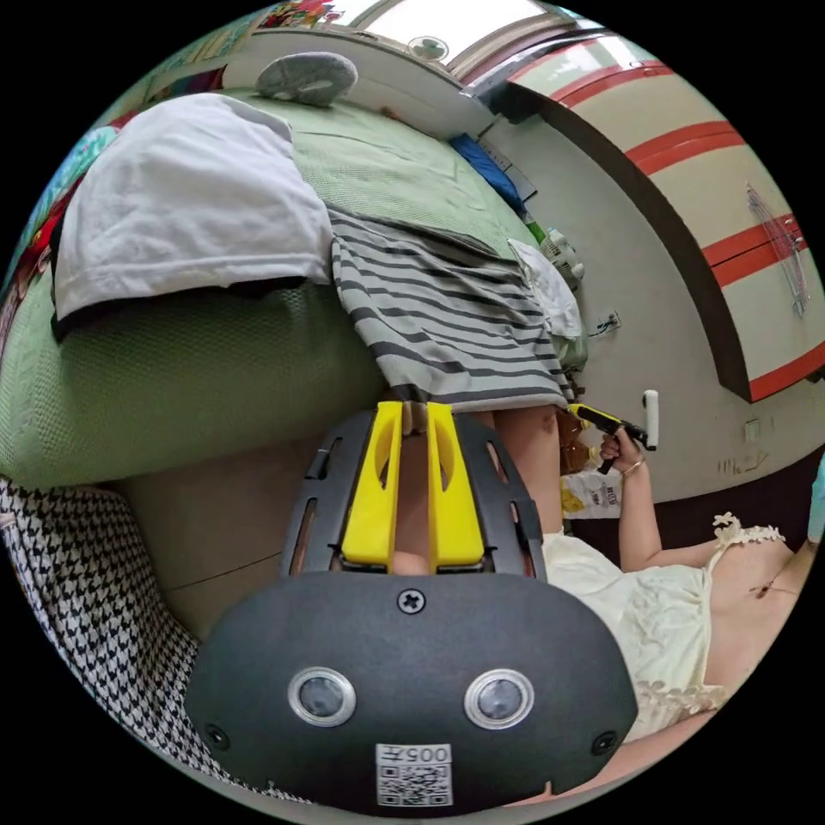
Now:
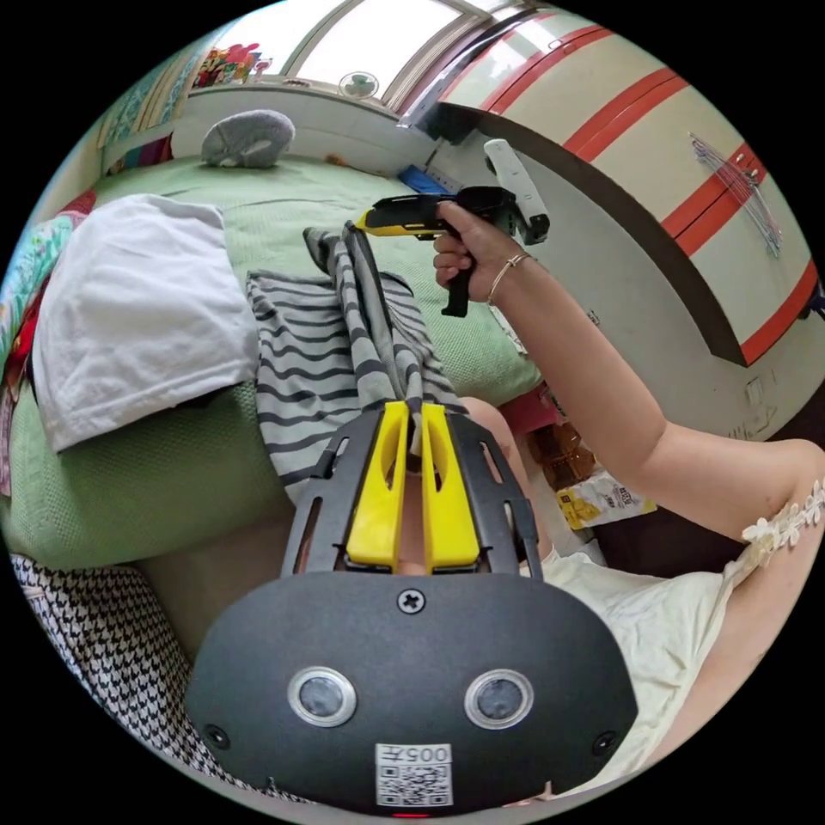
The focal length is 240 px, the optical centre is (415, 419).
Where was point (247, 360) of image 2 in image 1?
[319, 258]
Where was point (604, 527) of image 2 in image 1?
[585, 522]
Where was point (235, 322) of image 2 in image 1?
[312, 217]
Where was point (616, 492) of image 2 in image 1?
[603, 491]
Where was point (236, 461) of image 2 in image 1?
[276, 367]
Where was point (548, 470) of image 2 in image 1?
hidden
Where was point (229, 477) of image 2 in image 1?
[263, 383]
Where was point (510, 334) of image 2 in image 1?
[542, 312]
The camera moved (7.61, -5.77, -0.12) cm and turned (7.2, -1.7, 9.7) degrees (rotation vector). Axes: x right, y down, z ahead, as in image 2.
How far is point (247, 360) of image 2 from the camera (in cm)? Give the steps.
Same point in image 1: (319, 258)
Lens distortion: too large to triangulate
Depth by eye ≈ 24.5 cm
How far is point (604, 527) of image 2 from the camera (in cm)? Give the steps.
Same point in image 1: (585, 522)
Lens distortion: too large to triangulate
Depth by eye ≈ 140.5 cm
